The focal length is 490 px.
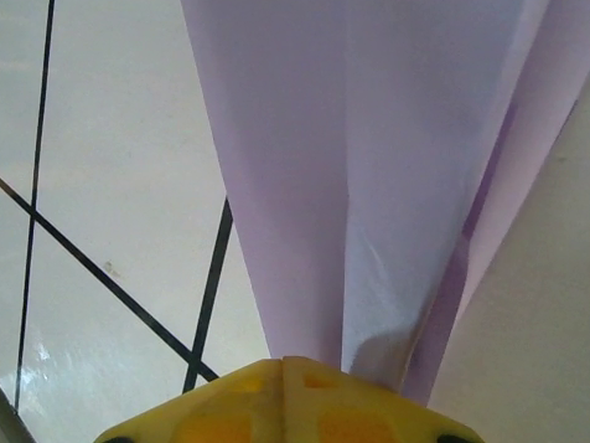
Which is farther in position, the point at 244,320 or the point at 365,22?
the point at 244,320

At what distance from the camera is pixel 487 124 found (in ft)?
0.249

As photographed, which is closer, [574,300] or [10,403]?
[574,300]

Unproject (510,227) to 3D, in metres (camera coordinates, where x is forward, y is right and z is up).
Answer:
(0.077, 0.033, -0.001)

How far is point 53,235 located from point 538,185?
160 mm

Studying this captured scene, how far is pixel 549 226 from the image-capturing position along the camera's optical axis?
74 millimetres

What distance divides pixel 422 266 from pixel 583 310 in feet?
0.080

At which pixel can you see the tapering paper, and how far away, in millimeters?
(371, 88), 88 millimeters

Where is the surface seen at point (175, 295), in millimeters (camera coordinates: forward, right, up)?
(132, -33, -20)

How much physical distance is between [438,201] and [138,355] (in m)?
0.106

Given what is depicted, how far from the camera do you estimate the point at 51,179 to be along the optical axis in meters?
0.171

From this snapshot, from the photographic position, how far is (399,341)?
0.090m

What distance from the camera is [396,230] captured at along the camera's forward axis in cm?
8.8

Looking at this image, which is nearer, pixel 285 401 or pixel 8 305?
pixel 285 401

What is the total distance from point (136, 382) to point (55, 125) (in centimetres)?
9.1

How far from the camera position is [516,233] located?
7.7cm

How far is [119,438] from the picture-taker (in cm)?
6.4

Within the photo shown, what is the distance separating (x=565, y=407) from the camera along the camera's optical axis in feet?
0.248
